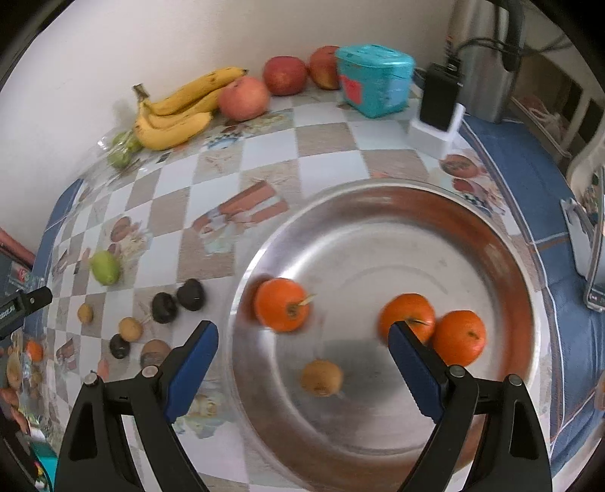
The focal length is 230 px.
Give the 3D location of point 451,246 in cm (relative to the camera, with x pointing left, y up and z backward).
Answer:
(-12.3, 1.2, -16.2)

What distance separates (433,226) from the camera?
16.7 centimetres

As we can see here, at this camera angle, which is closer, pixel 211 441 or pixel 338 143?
pixel 211 441

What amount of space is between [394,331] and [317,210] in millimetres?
103

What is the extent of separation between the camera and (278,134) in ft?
0.839

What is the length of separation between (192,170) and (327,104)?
20.6 centimetres

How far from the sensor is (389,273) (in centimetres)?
16.9

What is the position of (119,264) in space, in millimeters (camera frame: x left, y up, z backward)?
(233, -6, -231)

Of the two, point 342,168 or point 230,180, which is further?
point 230,180

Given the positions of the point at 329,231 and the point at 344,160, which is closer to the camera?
the point at 329,231

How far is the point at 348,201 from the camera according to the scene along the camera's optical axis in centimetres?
17.0

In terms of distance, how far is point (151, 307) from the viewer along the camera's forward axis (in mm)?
176

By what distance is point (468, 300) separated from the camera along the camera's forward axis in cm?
14.7

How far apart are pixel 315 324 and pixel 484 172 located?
9.79 inches

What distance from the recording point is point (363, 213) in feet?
0.580

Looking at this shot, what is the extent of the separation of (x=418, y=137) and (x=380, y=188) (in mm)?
108

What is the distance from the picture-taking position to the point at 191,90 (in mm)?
272
